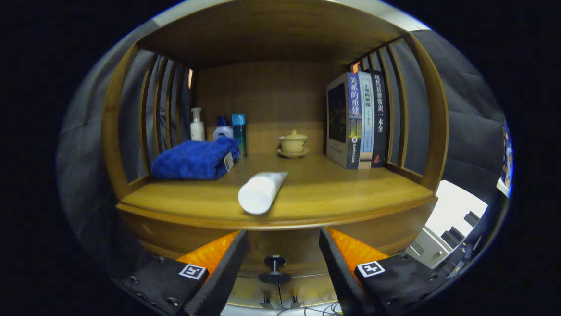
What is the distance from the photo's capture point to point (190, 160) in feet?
0.94

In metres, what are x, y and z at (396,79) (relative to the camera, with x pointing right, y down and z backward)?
(0.275, -0.227, -0.251)

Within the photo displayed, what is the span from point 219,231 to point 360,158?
34.2 cm

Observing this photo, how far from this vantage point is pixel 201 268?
0.194ft

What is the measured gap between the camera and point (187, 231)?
14.8cm

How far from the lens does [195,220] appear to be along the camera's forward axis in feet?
0.51

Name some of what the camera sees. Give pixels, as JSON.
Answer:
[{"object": "drawer knob", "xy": [274, 269]}]

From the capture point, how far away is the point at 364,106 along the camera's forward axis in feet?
1.03

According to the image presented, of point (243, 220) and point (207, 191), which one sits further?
point (207, 191)

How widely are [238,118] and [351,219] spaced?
439 mm

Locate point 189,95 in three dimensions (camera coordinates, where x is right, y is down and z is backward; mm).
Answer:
(-327, -266, -456)

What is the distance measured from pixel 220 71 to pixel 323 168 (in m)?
0.55

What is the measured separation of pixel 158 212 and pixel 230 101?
0.48 metres

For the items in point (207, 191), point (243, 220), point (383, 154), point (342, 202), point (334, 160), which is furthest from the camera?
point (334, 160)

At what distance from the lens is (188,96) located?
1.485 ft

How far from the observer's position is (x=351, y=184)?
0.849 ft

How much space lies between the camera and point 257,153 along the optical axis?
0.56 m

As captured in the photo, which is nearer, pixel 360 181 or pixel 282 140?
pixel 360 181
